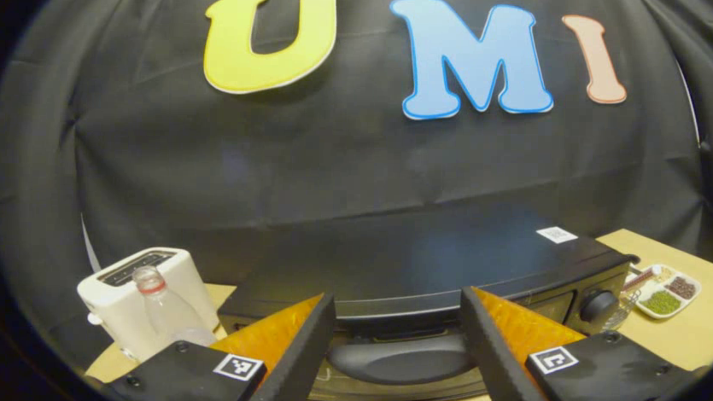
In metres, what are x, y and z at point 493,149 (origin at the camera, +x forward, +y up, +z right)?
(0.504, 0.116, 0.281)

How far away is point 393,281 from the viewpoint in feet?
0.702

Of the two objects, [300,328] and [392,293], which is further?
[392,293]

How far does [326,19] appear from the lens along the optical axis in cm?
45.4

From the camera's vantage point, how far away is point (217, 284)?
0.603 m

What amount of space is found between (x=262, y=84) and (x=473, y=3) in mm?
533

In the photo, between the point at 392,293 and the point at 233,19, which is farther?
the point at 233,19

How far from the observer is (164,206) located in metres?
0.543

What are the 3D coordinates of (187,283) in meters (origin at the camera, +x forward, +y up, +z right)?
(0.394, -0.172, -0.300)

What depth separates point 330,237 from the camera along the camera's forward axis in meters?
0.341

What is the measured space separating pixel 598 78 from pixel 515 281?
2.429 ft

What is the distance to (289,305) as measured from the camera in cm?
19.3

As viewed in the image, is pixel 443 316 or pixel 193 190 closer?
pixel 443 316

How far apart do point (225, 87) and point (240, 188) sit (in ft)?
0.803

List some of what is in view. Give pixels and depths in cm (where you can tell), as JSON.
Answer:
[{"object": "white toaster", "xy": [131, 289]}, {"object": "clear bottle", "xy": [160, 305]}, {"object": "oven", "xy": [431, 273], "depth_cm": 21.7}]

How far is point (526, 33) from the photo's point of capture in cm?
44.2

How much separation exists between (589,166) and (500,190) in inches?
11.10

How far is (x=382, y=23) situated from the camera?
18.33 inches
